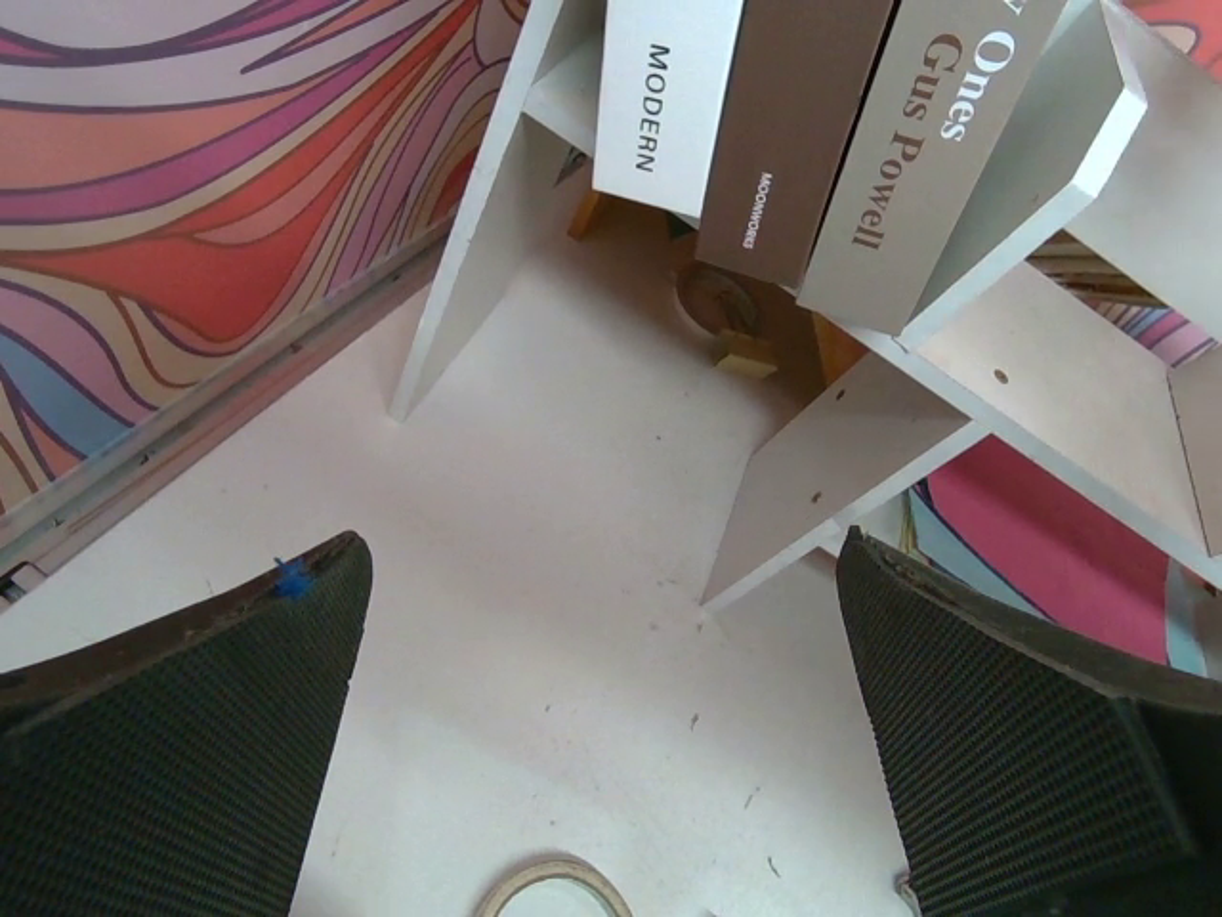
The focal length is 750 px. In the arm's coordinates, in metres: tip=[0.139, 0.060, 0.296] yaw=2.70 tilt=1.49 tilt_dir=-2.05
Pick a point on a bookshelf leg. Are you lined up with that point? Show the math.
Bookshelf leg: at (875, 430)
Spot straight below the gripper: (357, 802)
Offset right in the image ≈ 0.223 m
Offset up in the image ≈ 0.182 m
Image right, in the arm's axes = (cos(yaw), sin(yaw)) = (cos(2.70), sin(2.70)) = (-0.904, 0.427)
Image up, in the arm's axes = (-sin(yaw), cos(yaw)) = (-0.427, -0.904)
Move = offset right * image right + offset up * image up = 0.223 * (-0.904, 0.427) + 0.182 * (-0.427, -0.904) = (-0.279, -0.069) m
Goal = tip + move = (0.139, 0.060) + (-0.279, -0.069) = (-0.140, -0.009) m
Distance to move = sqrt((-0.279)^2 + (-0.069)^2) = 0.287 m
Lined up (within 0.02 m)? 0.287 >= 0.02, so no
